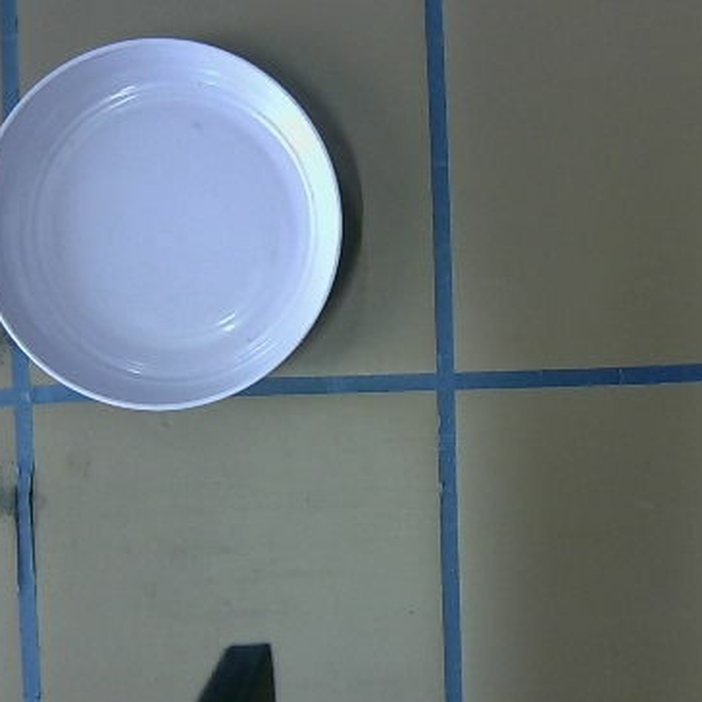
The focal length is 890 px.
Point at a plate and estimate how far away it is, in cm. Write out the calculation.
Location: (160, 204)
Opposite edges: (156, 39), (156, 408)
Size in the image = 408 - 39 = 369 px
True size: about 19.8 cm
Distance = focal length * true size / size in the image = 890 * 19.8 / 369 = 47.8 cm
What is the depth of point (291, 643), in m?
0.501
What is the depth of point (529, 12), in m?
0.494
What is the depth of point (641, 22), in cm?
49.3
